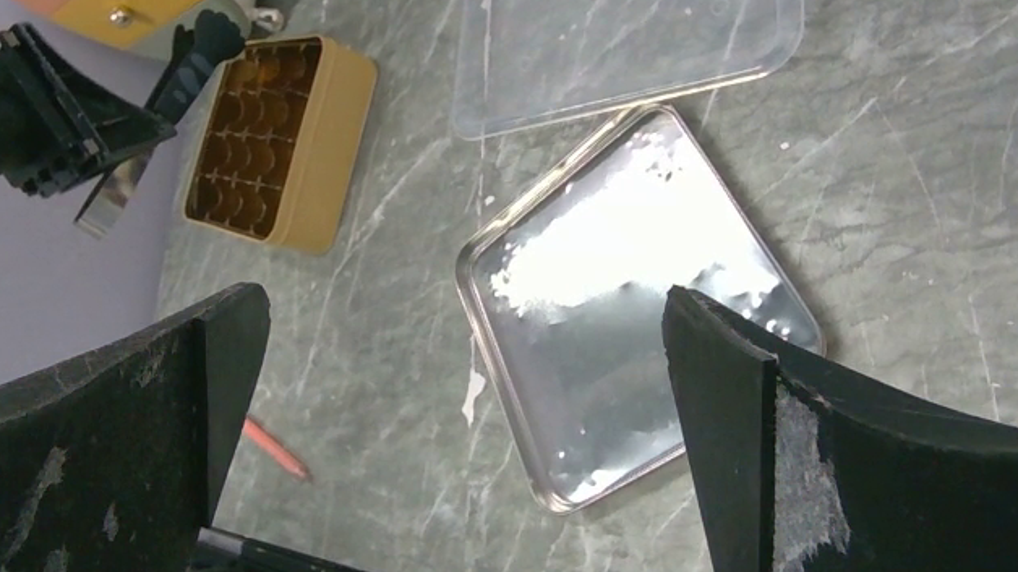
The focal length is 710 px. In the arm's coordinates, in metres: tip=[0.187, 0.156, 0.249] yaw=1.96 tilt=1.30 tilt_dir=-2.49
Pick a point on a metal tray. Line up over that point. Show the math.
Metal tray: at (628, 226)
Spot straight below the gripper: (842, 381)
Offset right in the image ≈ -0.104 m
Offset up in the image ≈ 0.095 m
Image right, in the arm's axes = (cos(yaw), sin(yaw)) = (cos(1.96), sin(1.96)) = (-0.379, 0.925)
Image up, in the arm's axes = (-sin(yaw), cos(yaw)) = (-0.925, -0.379)
Move = offset right · image right + offset up · image up = -0.104 · (-0.379, 0.925) + 0.095 · (-0.925, -0.379) = (-0.048, -0.132) m
New position = tip + move = (0.187, 0.156) + (-0.048, -0.132) = (0.139, 0.024) m
Length of the move = √((-0.048)² + (-0.132)²) = 0.140 m
Lined up to begin with (within 0.02 m)? 0.140 ≥ 0.02, so no
